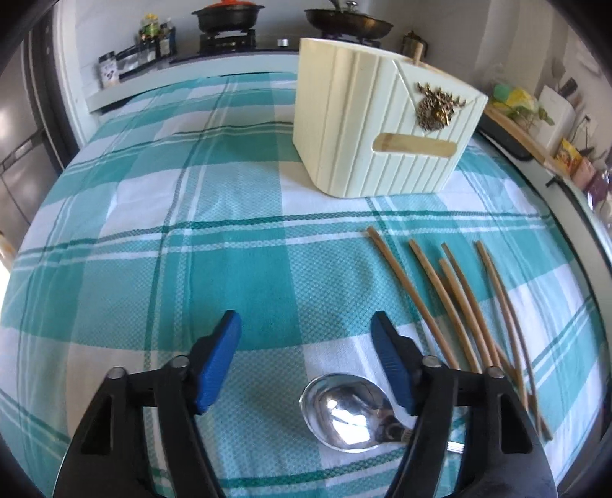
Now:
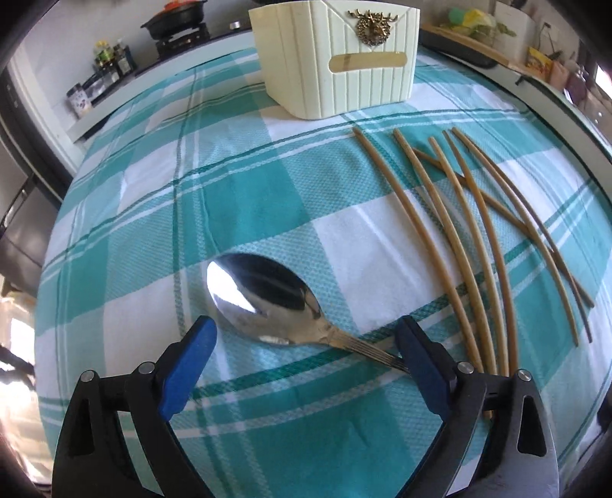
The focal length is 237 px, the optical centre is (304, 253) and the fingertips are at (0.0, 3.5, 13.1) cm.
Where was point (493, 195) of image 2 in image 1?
[496, 335]
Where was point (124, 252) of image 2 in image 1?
[97, 294]
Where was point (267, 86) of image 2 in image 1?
[295, 132]
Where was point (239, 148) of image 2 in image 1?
[244, 211]
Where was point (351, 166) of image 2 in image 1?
[362, 281]
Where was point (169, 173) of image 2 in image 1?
[161, 212]
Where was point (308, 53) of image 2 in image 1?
[356, 121]
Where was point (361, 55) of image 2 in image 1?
[412, 138]
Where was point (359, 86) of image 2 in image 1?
[397, 171]
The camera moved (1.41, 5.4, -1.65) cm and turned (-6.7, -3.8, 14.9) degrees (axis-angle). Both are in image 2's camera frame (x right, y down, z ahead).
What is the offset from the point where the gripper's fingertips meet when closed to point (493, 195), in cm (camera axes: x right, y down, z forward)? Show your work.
In image 1: (496, 335)
Lens distortion: too large to triangulate
Depth ≈ 14.5 cm
Right of the camera ≈ 15.8 cm
Down from the camera ≈ -4.9 cm
Offset = (right, down, depth) − fingertips = (15.8, -4.9, 14.5) − (0.0, 3.5, 13.1) = (15.8, -8.4, 1.4) cm
Between the fingers? no
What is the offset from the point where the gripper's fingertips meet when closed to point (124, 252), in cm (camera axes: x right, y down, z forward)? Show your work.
In image 1: (97, 294)
Lens distortion: too large to triangulate
Depth ≈ 15.5 cm
Right of the camera ≈ -14.9 cm
Down from the camera ≈ -0.1 cm
Offset = (right, down, depth) − fingertips = (-14.9, -0.1, 15.5) − (0.0, 3.5, 13.1) = (-14.9, -3.6, 2.4) cm
Between the fingers? no
